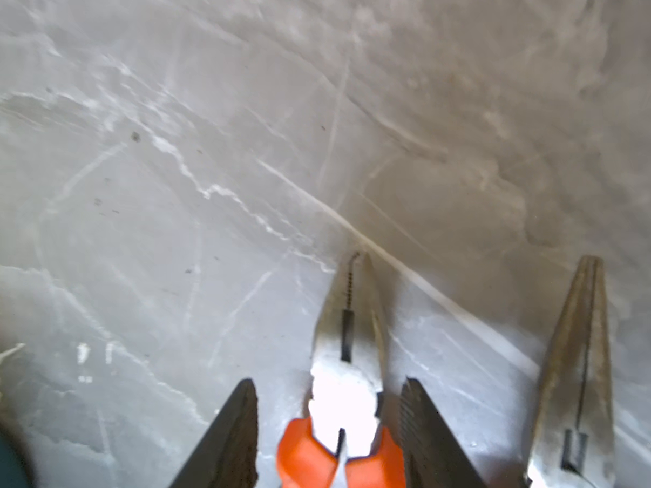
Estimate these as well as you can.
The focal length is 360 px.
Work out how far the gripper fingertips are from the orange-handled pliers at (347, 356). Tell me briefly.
It measures 0.7 in.
